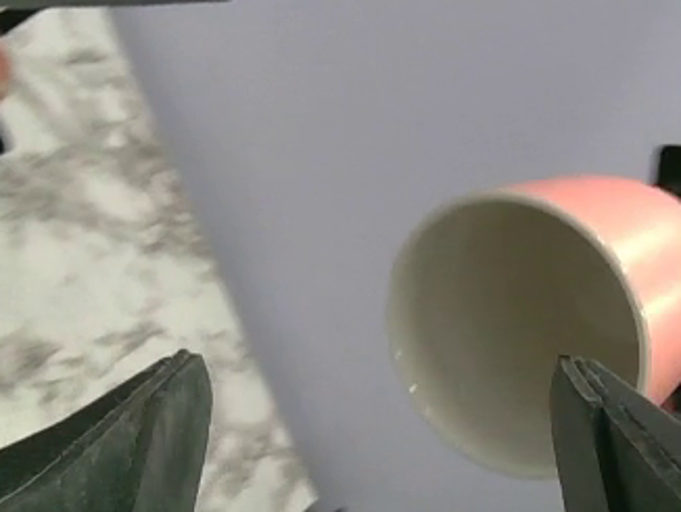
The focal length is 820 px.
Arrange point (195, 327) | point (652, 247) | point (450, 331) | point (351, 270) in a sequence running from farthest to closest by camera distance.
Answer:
point (351, 270) → point (195, 327) → point (450, 331) → point (652, 247)

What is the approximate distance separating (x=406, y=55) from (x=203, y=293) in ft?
1.027

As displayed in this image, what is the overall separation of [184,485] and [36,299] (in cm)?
47.9

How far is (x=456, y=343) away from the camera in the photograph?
0.815ft

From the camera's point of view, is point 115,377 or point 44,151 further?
point 44,151

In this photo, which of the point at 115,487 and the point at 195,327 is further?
the point at 195,327

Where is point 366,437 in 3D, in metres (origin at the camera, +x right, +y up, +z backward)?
(0.028, -0.191, -0.858)

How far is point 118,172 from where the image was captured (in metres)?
0.767

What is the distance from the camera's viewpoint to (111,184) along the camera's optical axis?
2.441ft

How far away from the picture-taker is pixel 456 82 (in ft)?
2.689

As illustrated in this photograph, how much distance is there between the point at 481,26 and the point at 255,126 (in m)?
0.256

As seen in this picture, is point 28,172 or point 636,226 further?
point 28,172

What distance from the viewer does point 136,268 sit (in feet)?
2.367

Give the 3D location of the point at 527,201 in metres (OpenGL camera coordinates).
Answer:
(0.048, 0.014, -0.209)

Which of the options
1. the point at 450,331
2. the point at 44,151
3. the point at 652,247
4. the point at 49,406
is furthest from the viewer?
the point at 44,151

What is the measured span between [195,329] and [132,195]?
5.34 inches

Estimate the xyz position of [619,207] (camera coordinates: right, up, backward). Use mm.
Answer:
(76, 13, -218)

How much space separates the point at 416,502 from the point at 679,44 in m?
0.527

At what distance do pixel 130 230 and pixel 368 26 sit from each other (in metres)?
0.319

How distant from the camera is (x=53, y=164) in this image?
0.673 meters

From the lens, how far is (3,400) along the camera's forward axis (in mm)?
504

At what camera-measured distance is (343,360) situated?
862 millimetres

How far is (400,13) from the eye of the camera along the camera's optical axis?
83.4 cm
